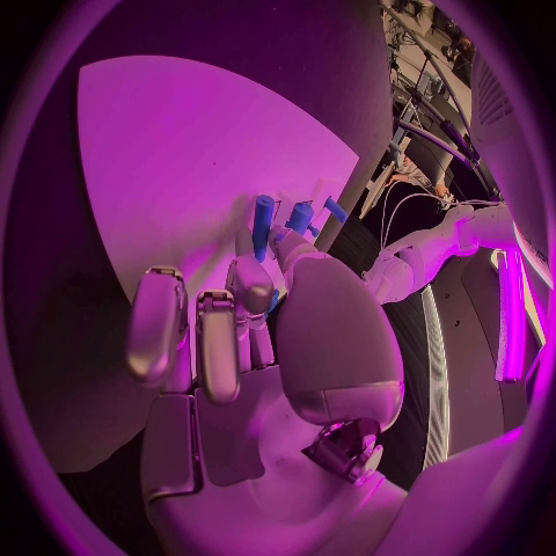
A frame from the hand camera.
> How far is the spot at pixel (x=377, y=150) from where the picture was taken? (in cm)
35.4
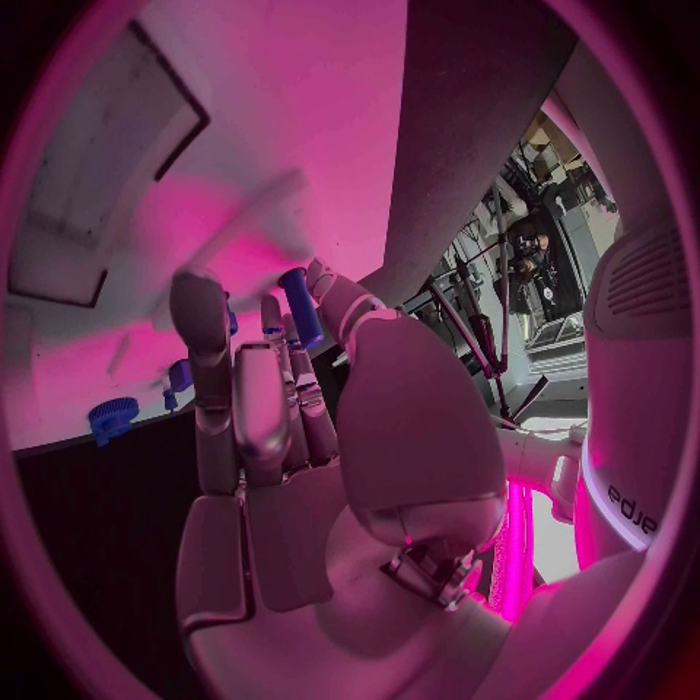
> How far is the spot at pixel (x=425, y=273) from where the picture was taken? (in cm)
40.0
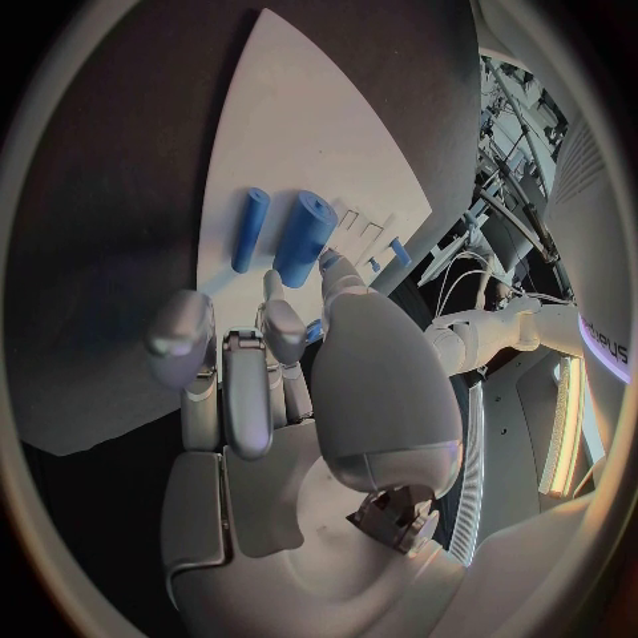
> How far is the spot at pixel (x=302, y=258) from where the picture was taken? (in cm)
12.8
